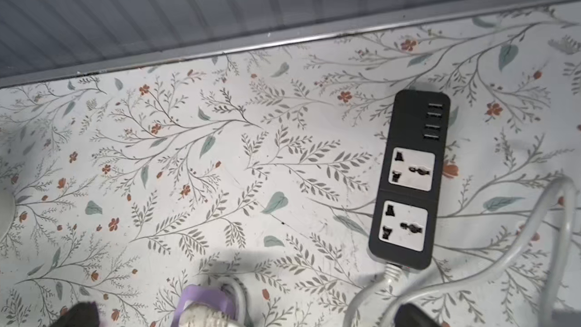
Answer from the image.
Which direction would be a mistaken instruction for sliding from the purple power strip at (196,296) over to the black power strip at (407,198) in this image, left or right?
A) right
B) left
B
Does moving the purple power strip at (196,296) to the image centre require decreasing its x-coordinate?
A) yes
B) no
B
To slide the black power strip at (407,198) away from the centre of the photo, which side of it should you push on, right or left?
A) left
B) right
A
